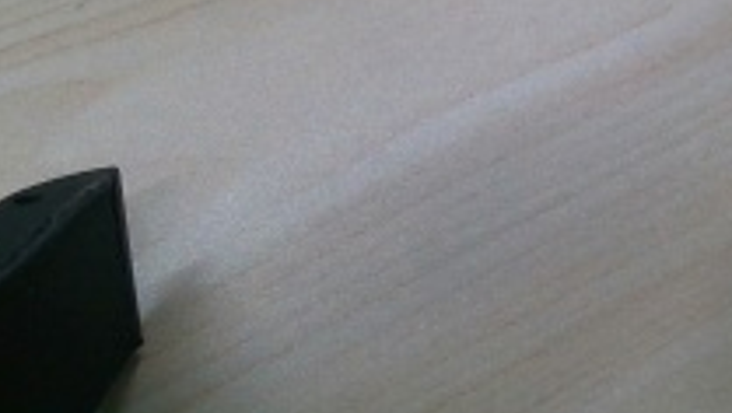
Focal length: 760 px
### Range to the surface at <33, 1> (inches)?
5.1

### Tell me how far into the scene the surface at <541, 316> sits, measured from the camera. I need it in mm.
104

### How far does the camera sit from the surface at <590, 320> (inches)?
4.1

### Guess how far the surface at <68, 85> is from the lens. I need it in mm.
123

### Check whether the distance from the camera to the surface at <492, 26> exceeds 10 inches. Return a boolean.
False

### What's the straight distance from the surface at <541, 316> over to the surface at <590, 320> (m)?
0.007

